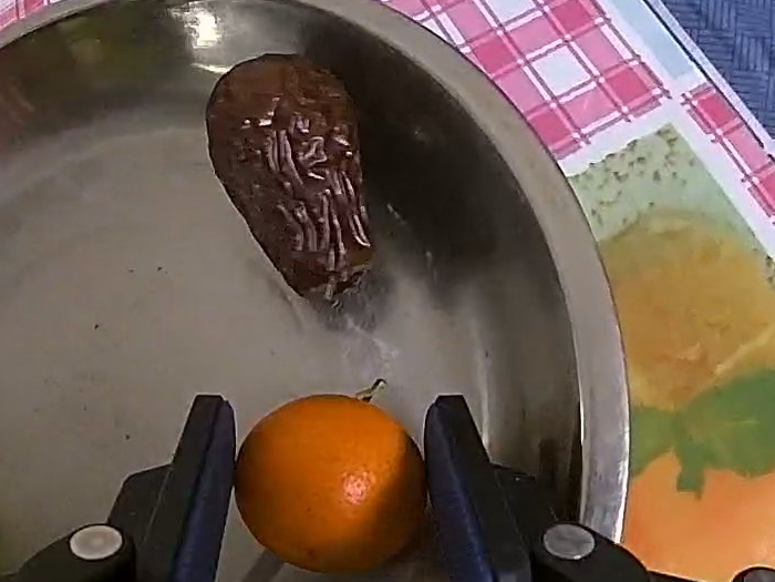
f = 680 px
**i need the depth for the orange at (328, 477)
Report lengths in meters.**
0.114 m

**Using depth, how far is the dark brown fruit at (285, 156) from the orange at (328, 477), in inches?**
2.6 in

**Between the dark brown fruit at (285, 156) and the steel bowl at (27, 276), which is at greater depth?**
The steel bowl

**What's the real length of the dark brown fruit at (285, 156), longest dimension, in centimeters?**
5.5 cm

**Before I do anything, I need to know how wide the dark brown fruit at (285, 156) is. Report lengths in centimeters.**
3.1 cm

